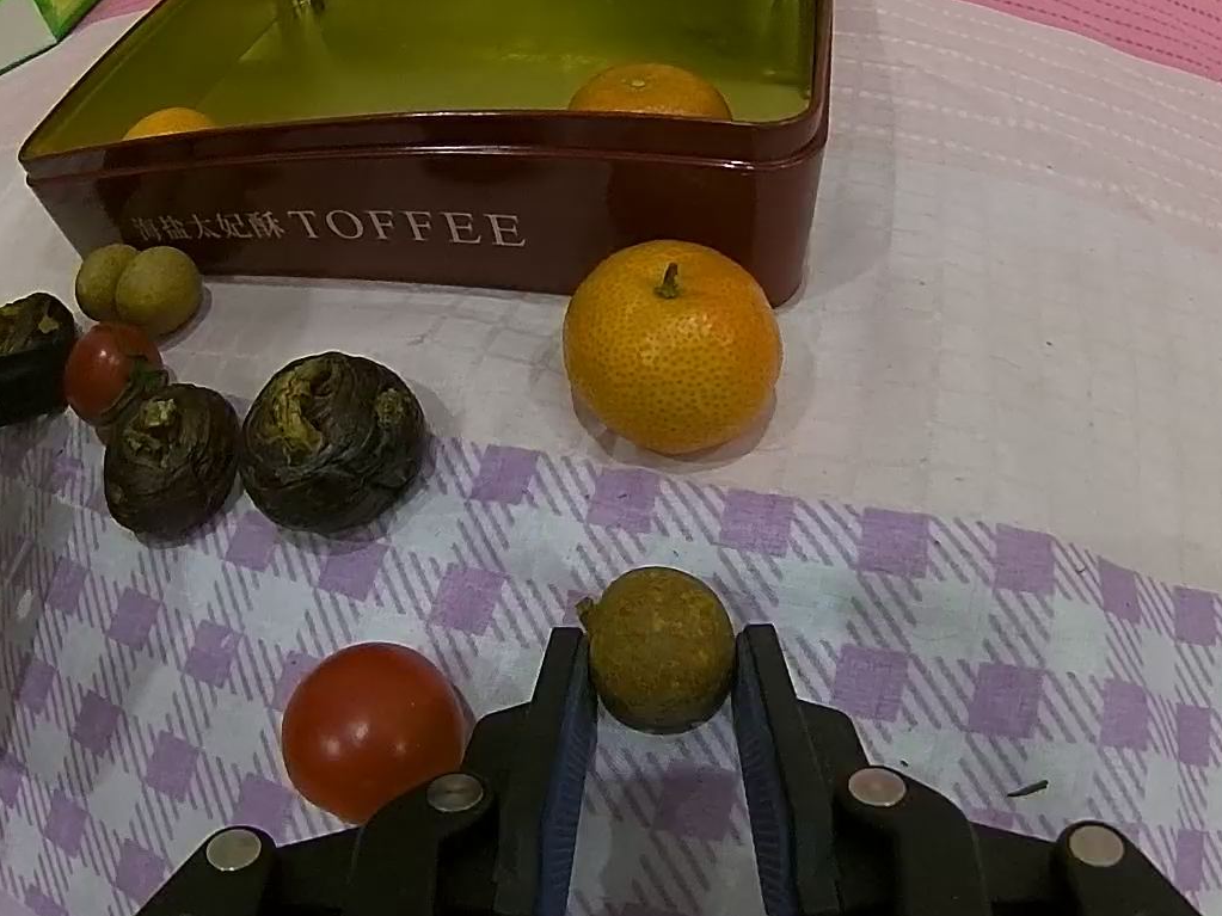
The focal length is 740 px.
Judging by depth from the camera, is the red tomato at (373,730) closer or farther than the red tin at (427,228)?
Closer.
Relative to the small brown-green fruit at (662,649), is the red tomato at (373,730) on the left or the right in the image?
Left.
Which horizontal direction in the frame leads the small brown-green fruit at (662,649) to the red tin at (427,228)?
Left.
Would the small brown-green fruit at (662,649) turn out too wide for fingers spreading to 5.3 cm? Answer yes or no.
No.
